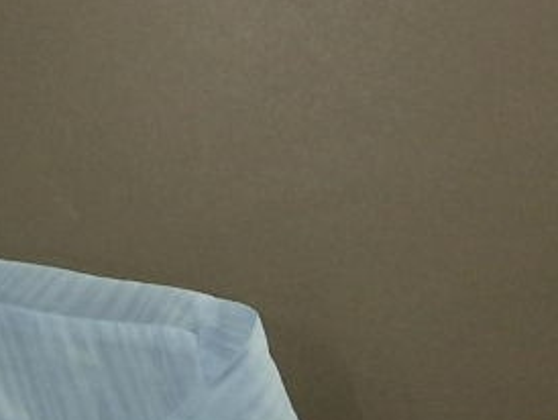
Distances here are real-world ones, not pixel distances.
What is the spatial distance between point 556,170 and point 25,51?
16.0 cm

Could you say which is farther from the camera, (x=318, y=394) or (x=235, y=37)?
(x=235, y=37)

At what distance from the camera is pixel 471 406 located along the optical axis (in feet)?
0.860

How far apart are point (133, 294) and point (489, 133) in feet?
0.372

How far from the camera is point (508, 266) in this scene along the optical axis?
0.893 feet

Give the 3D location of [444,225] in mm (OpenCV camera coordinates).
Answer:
(47, 4, 274)

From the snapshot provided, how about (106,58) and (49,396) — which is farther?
(106,58)

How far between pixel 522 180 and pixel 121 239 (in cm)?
11.6

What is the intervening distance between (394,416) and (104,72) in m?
0.128

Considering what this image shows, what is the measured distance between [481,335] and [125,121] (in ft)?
0.383

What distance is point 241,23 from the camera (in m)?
0.284

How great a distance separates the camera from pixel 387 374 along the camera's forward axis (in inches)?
10.34

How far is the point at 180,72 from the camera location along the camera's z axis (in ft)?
0.917

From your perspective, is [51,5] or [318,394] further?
[51,5]

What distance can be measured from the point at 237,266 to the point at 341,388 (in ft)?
0.141

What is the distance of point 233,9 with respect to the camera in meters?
0.286

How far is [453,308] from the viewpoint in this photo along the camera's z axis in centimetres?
26.8

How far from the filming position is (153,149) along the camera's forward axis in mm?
273

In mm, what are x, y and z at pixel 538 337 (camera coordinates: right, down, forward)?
(70, 34, 268)

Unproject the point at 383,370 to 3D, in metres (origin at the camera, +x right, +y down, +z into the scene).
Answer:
(0.028, 0.043, 0.263)

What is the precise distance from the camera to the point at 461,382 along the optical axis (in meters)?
0.263
